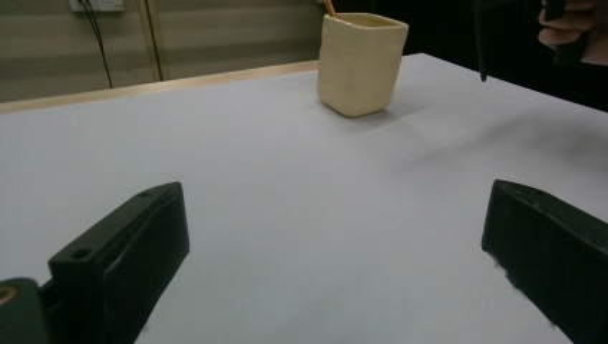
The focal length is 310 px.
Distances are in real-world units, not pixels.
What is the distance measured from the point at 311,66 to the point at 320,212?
1.455ft

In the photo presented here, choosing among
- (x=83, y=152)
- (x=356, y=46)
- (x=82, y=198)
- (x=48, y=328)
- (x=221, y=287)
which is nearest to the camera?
(x=48, y=328)

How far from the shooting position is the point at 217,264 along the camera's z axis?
0.204m

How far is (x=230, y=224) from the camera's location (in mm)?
234

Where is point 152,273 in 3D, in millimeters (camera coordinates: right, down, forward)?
(-34, 23, 70)

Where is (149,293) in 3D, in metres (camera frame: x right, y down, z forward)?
(-0.034, 0.027, 0.068)

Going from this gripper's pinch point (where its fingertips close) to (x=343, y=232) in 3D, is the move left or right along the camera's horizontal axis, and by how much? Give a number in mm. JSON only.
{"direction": "right", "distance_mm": 20}

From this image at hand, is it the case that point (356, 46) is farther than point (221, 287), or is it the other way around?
point (356, 46)

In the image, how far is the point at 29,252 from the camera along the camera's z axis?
0.200 m

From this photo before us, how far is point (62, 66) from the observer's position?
46.51 inches

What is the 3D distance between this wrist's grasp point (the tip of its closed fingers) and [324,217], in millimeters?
140

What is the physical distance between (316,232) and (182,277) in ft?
0.318

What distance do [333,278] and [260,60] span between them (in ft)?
5.439

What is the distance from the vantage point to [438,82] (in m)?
0.541

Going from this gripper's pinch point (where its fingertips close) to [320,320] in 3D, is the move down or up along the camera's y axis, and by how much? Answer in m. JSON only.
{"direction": "down", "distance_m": 0.080}

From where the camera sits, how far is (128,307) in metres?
0.061

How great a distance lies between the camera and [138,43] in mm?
1309

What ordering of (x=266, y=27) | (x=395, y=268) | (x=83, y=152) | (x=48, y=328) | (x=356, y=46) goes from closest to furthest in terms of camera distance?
(x=48, y=328) → (x=395, y=268) → (x=83, y=152) → (x=356, y=46) → (x=266, y=27)

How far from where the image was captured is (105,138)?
0.317 metres

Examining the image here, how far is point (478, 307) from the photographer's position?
19.4 cm

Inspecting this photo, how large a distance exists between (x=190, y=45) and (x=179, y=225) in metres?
1.570

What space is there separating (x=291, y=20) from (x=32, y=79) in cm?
119.2

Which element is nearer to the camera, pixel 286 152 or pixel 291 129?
pixel 286 152

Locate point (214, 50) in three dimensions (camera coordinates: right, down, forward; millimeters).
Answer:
(-436, -594, 1522)

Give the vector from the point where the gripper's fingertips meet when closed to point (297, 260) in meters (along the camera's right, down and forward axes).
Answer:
(-0.014, 0.054, 0.101)

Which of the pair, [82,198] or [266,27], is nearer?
[82,198]

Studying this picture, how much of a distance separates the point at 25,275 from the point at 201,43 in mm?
1480
